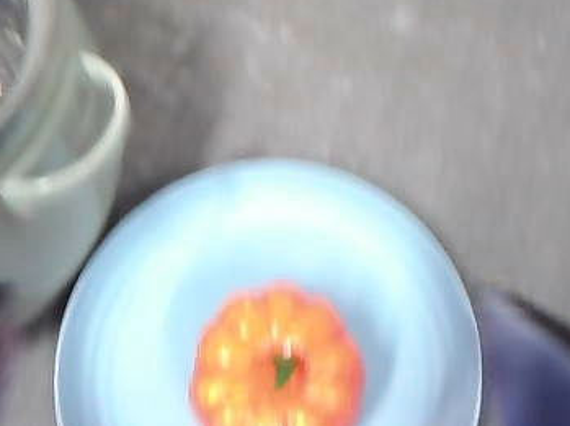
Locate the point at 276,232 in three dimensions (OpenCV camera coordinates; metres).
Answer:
(-0.005, 0.011, 0.404)

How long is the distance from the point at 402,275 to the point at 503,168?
0.090m

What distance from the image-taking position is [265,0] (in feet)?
1.590

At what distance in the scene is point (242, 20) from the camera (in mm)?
478

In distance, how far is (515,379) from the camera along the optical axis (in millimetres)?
120

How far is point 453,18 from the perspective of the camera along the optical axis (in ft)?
1.541

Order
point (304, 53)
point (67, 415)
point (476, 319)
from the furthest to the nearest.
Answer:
point (304, 53) → point (476, 319) → point (67, 415)

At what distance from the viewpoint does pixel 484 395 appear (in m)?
0.366

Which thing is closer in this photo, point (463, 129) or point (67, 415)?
point (67, 415)

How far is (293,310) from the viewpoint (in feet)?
1.078

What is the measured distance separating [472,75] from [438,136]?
0.049m

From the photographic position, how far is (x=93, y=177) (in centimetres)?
29.5

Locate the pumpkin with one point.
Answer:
(276,379)

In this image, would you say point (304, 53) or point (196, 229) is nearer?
point (196, 229)

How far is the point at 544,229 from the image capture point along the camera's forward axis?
0.403 m

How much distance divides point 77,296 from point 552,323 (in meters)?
0.290

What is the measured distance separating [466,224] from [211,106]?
0.165 m

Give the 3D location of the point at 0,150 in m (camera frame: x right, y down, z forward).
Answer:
(-0.112, -0.024, 0.284)
